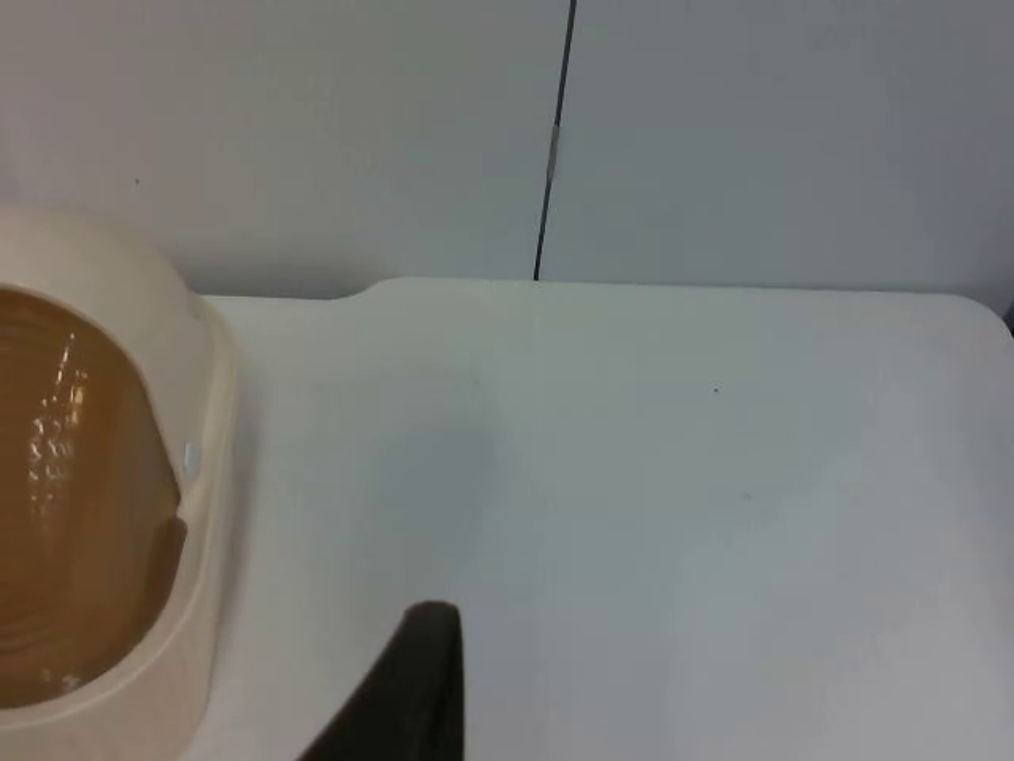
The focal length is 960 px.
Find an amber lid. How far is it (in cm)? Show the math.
Position in the image: (92, 531)
Endpoints: (92, 325), (92, 679)
Apparent span = 679 - 325 = 354 px
Physical span: about 14.0 cm
Depth = focal length * physical span / apparent span = 960 * 14.0 / 354 = 38.0 cm
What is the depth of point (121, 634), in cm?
39.7
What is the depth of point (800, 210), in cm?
70.9
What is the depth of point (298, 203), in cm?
69.2
